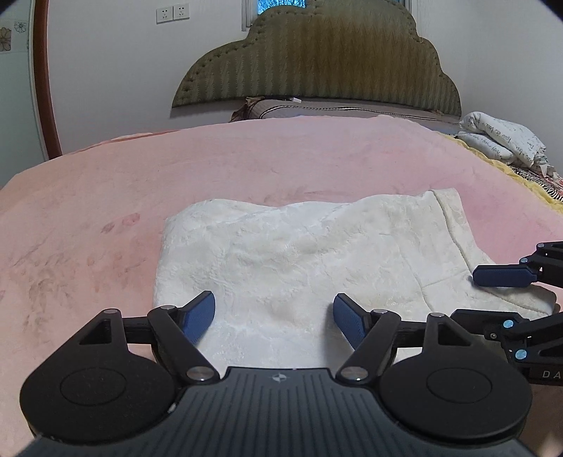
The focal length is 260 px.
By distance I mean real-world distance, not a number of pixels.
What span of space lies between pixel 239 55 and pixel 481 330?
4.608 feet

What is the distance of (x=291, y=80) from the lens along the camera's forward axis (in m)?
1.228

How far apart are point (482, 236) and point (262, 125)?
0.512 metres

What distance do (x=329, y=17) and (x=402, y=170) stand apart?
127.1 cm

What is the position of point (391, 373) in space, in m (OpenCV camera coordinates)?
(0.030, 0.037, 0.059)

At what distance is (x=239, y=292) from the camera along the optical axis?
0.144 m

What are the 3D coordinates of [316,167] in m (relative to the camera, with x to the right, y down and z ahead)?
(0.056, -0.103, 0.385)

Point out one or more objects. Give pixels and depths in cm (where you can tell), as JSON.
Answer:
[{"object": "white pants", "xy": [282, 253], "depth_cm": 15.6}, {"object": "bundled printed quilt", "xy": [503, 137]}, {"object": "pink blanket", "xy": [88, 197], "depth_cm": 31.3}, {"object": "green headboard", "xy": [317, 63], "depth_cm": 120.3}]

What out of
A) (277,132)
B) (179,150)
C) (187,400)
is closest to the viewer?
(187,400)

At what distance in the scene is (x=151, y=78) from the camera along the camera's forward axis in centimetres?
105.3

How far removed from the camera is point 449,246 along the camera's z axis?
0.565 feet

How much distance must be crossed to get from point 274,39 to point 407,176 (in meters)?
1.174

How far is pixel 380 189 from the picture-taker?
0.332 meters

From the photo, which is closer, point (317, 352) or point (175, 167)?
point (317, 352)

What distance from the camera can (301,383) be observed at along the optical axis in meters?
0.059

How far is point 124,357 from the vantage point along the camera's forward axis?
60 mm

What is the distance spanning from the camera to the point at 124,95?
3.464ft

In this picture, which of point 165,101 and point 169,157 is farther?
point 165,101
